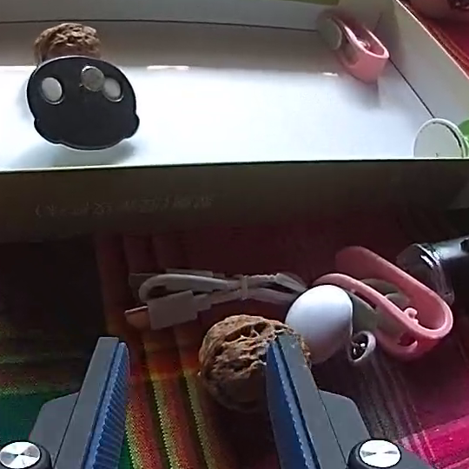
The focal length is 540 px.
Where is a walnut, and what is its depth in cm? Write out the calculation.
Location: (236, 345)
Edge pixels: (213, 399), (272, 320)
Size in the image = √((272 - 213)² + (399 - 320)²) = 99 px
Physical size ≈ 2.7 cm
Distance = focal length · physical size / size in the image = 540 · 2.7 / 99 = 14.7 cm
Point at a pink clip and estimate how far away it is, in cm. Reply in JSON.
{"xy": [410, 333], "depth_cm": 16.4}
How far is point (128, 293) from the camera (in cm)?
17.2
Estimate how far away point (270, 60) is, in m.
0.278
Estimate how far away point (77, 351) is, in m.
0.155
